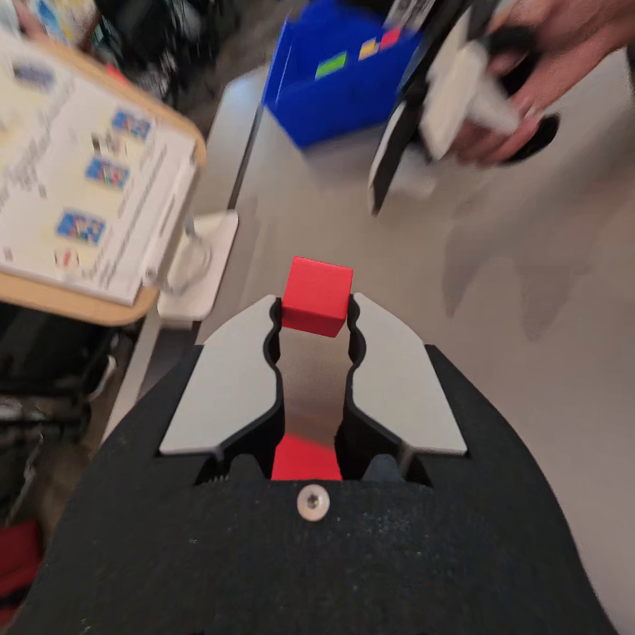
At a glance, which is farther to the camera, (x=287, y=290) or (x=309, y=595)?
(x=287, y=290)

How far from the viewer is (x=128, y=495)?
5.3 centimetres

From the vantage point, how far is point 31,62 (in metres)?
0.338

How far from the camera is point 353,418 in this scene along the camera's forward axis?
0.071 m

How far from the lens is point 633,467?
0.677 feet

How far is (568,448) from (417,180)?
0.263m

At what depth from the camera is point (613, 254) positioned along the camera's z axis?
0.252 metres

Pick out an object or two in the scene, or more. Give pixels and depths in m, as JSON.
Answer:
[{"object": "blue bin", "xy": [329, 86], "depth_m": 0.390}, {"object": "instruction board", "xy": [79, 178], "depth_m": 0.349}, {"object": "grey table", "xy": [481, 309], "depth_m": 0.289}, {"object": "small red cube", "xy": [316, 295], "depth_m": 0.126}]

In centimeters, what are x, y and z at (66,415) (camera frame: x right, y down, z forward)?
(-176.9, 69.4, 187.9)

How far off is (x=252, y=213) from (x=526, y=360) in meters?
0.490

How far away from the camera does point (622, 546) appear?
0.645 feet

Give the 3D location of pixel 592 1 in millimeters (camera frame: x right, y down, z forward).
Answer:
(163, -187, 158)

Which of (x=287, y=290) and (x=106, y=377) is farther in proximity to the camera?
(x=106, y=377)

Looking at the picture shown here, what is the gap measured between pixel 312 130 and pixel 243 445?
0.542m

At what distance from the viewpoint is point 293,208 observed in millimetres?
473

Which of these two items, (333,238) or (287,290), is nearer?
(287,290)

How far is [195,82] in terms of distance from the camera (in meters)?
2.569

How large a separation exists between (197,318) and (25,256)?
0.232m
